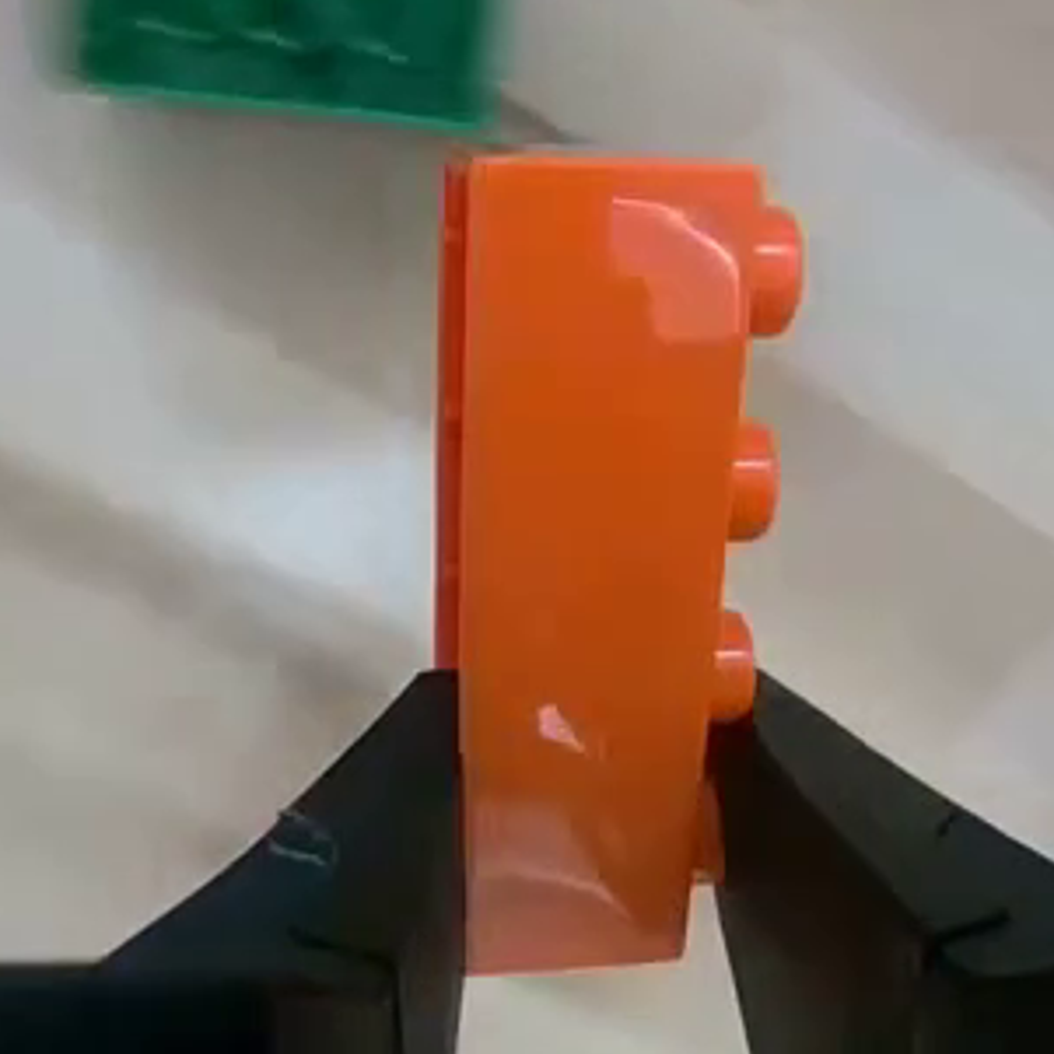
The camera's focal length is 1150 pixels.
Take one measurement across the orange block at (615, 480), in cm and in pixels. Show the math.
Actual span ≈ 6.4 cm
Endpoints: (603, 964), (624, 162)
Apparent span = √((624 − 603)² + (964 − 162)²) = 802 px
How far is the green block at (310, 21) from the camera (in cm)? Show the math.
Actual span ≈ 6.0 cm
Endpoints: (78, 21), (484, 21)
Apparent span = 484 − 78 = 406 px
Depth = focal length × actual span / apparent span = 1150 × 6.0 / 406 = 17.0 cm
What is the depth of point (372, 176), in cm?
18.9
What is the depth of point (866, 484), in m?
0.204
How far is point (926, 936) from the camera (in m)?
0.062
